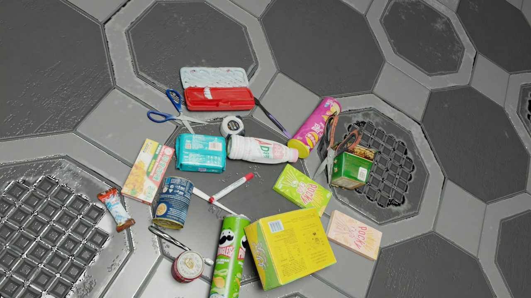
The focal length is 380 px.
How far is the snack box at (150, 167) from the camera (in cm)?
95.6
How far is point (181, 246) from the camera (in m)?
0.911
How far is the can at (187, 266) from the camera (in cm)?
86.6
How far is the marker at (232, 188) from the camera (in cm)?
100.6
